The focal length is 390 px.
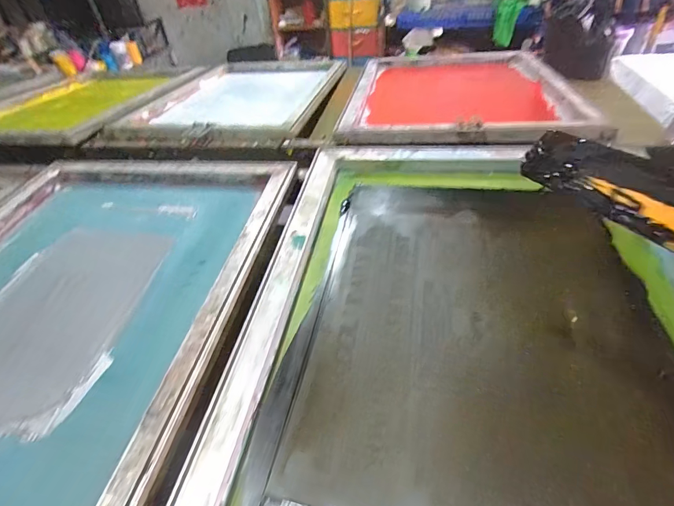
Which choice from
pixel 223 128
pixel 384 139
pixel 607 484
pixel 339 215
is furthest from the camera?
pixel 223 128

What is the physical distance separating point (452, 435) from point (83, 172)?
79.7 cm

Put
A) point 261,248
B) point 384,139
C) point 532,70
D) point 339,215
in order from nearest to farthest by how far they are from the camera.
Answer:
point 261,248, point 339,215, point 384,139, point 532,70

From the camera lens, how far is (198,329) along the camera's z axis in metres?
0.448

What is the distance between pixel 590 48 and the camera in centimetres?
102.3

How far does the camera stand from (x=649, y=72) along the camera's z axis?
1.166 meters

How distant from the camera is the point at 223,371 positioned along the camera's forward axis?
1.346 ft

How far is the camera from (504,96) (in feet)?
3.800

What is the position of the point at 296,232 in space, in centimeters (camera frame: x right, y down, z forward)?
(-5.8, -2.9, 55.7)

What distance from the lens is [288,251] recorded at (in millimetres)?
530

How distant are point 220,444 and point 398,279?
27.9 centimetres

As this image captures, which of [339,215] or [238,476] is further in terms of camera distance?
[339,215]

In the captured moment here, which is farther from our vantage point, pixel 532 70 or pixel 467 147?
pixel 532 70

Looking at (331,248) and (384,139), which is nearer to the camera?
(331,248)

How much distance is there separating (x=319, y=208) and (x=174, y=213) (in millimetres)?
263

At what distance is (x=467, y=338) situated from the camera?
1.430ft

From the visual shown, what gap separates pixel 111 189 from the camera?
0.738 meters

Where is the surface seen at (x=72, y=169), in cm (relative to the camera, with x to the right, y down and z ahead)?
(-51.9, -16.4, 76.3)

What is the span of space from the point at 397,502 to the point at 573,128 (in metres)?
0.672

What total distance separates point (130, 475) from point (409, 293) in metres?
0.341

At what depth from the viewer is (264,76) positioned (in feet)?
4.192

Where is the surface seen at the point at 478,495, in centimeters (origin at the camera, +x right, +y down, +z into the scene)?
(11.9, 20.5, 32.8)

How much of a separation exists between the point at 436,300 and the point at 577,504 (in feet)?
0.748
